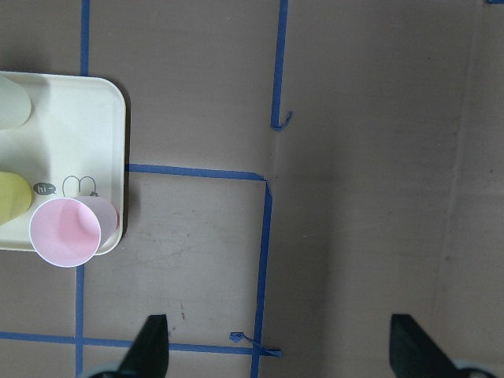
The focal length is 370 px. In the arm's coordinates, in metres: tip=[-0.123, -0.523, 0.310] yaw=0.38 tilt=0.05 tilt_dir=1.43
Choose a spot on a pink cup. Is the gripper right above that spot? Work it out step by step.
Pink cup: at (67, 231)
Where the gripper would land: (259, 217)
Error right in the image ≈ -0.235 m
Error up in the image ≈ -0.008 m
Image right, in the arm's axes = (cos(yaw), sin(yaw)) = (cos(0.38), sin(0.38)) = (0.929, 0.371)
Image up, in the arm's axes = (-sin(yaw), cos(yaw)) = (-0.371, 0.929)
Move = error right · image right + error up · image up = -0.235 · (0.929, 0.371) + (-0.008) · (-0.371, 0.929) = (-0.215, -0.095) m
New position = tip + move = (-0.123, -0.523) + (-0.215, -0.095) = (-0.338, -0.618) m
Length of the move = √((-0.215)² + (-0.095)²) = 0.235 m
Lined up (within 0.02 m)? 0.235 ≥ 0.02, so no
